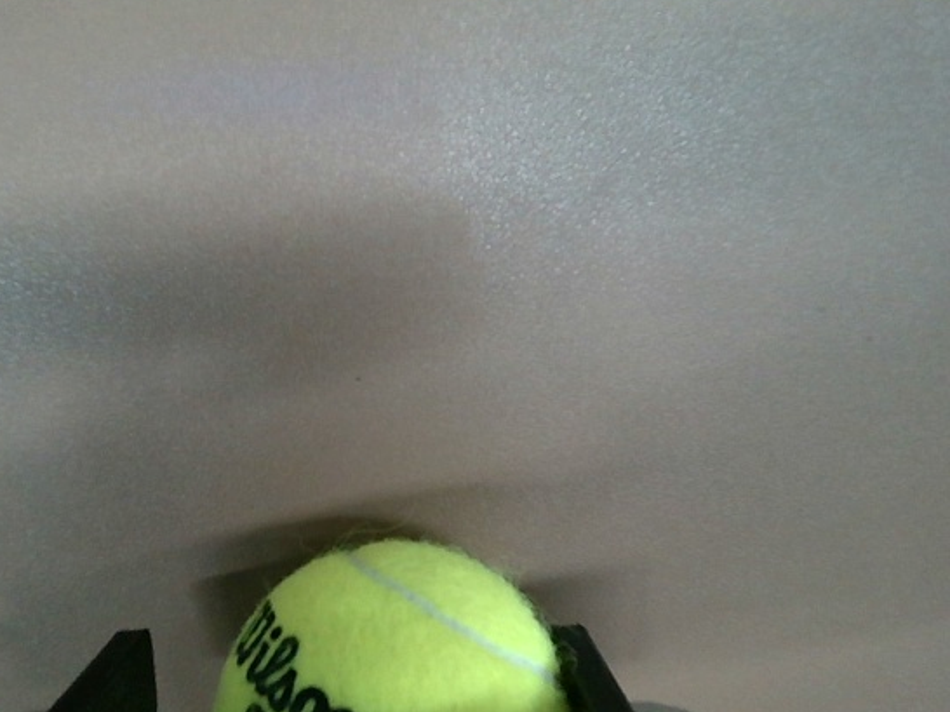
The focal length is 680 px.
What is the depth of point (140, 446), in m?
0.146
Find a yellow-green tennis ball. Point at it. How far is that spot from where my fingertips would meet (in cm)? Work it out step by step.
Where the fingertips would meet: at (353, 639), depth ~ 16.4 cm
Yellow-green tennis ball: at (387, 683), depth ~ 11.0 cm
Forward = object depth - fingertip depth = 11.0 - 16.4 = -5.4 cm
Right of the fingertips ~ 0.9 cm
Down from the fingertips ~ -1.2 cm
Straight-line distance = sqrt(forward**2 + right**2 + down**2) = sqrt((-5.4)**2 + 0.9**2 + (-1.2)**2) = 5.6 cm
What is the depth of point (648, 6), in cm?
12.8
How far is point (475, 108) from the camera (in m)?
0.132
